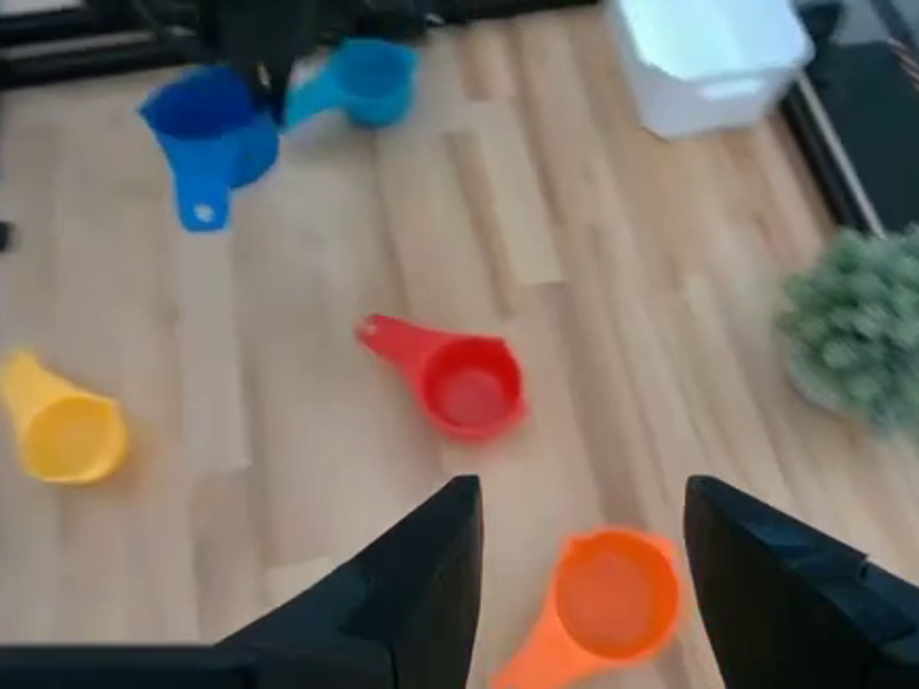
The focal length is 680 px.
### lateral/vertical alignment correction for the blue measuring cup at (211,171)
Left: 20.3 centimeters; up: 3.2 centimeters

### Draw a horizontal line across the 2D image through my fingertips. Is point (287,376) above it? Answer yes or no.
Yes

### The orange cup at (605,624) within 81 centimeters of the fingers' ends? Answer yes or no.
Yes

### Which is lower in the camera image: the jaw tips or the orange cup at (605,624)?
The orange cup at (605,624)

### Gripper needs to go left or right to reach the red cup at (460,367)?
Left

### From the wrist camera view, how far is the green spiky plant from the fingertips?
40.1 centimeters

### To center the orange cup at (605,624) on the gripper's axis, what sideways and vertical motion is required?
Right: 4.3 centimeters; down: 26.4 centimeters

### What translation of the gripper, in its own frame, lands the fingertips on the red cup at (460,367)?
Left: 6.3 centimeters; down: 11.8 centimeters; forward: 40.3 centimeters

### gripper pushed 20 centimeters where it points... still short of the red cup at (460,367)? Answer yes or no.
Yes

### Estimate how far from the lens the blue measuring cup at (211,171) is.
41.4 centimeters

